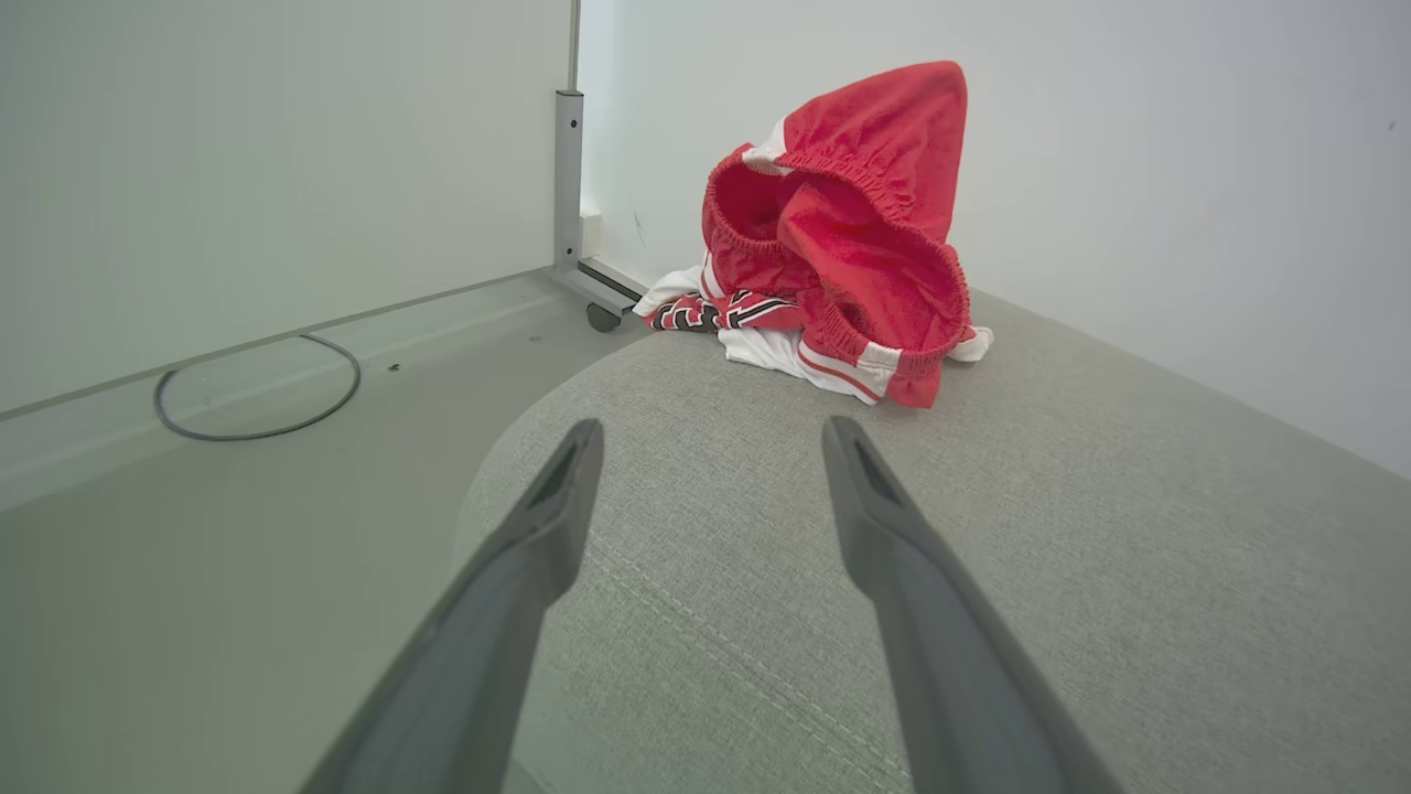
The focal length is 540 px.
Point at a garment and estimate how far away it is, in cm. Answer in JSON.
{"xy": [830, 268], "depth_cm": 27.6}
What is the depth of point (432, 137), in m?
0.735
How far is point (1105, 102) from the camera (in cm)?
55.6
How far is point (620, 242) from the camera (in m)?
1.026
